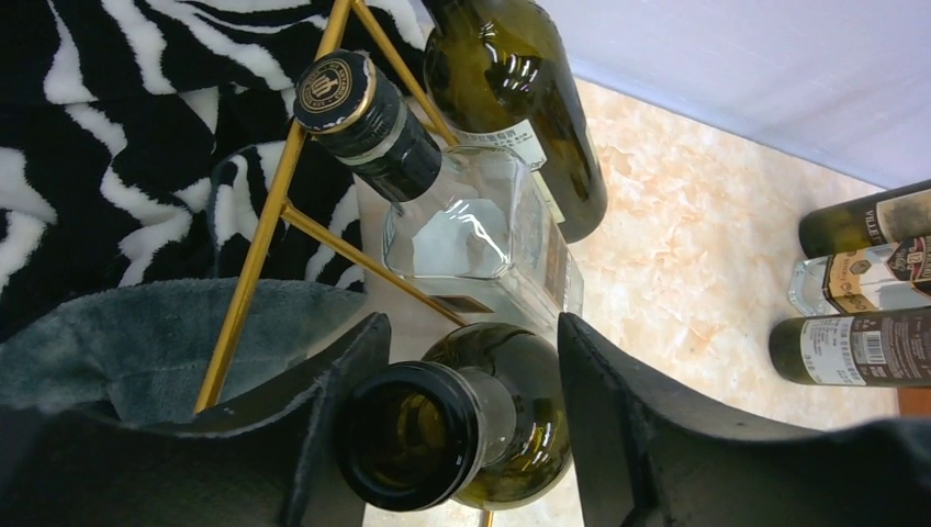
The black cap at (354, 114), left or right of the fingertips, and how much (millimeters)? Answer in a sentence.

Laterally, the black cap at (354, 114) lies away from the gripper tips by 34 millimeters left.

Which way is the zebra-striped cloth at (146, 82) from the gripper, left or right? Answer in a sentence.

For alignment with the zebra-striped cloth at (146, 82), the direction of travel is left.

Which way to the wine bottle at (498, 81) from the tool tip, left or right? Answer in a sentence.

The side of the gripper that the wine bottle at (498, 81) is on is the right.

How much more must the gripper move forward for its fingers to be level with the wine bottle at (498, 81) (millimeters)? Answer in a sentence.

Counting only the direction the gripper points, the wine bottle at (498, 81) is ahead of the jaw tips by 132 millimeters.

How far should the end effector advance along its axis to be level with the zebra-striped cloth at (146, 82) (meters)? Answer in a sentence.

To be level with the zebra-striped cloth at (146, 82), the gripper must still advance 0.154 meters.

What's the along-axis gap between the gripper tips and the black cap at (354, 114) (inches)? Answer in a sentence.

Counting only the direction the gripper points, the black cap at (354, 114) is ahead of the jaw tips by 1.5 inches.

